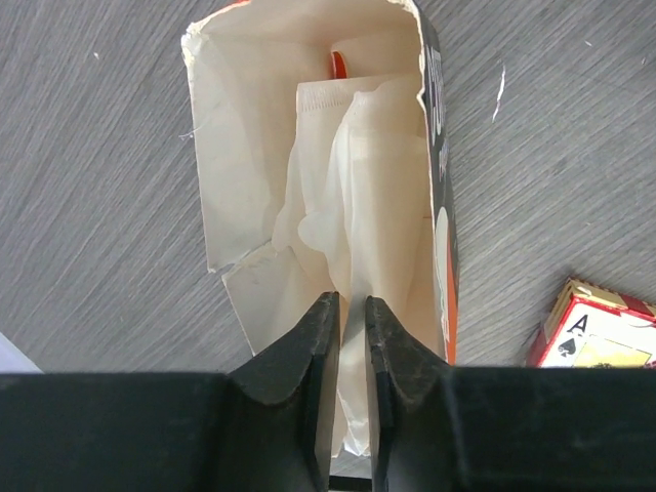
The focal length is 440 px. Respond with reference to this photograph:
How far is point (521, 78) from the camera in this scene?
0.203 m

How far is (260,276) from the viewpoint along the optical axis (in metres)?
0.151

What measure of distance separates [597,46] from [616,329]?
136 millimetres

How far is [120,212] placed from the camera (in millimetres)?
311

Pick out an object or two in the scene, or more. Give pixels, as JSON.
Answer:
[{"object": "white coffee filter", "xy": [363, 185]}, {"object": "torn-open filter box", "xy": [231, 154]}]

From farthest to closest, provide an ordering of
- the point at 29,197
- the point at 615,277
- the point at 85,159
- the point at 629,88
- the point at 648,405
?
the point at 29,197 > the point at 85,159 > the point at 615,277 > the point at 629,88 > the point at 648,405

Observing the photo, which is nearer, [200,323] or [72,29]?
[72,29]

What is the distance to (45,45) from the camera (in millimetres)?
279

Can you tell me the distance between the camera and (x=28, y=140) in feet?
1.025

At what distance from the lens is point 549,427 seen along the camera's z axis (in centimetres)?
3.0

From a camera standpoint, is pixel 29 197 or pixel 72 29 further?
pixel 29 197

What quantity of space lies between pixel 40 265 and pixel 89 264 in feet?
0.163

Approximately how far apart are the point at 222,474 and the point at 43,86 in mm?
328

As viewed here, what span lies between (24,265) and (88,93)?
0.163 meters

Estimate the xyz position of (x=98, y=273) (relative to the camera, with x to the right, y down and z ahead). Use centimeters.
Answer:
(-16.9, 2.0, 33.9)

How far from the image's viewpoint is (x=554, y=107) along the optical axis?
0.203 metres

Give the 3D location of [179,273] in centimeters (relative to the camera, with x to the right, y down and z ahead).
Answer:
(-10.2, 1.9, 31.5)

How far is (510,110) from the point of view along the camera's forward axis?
0.689 feet
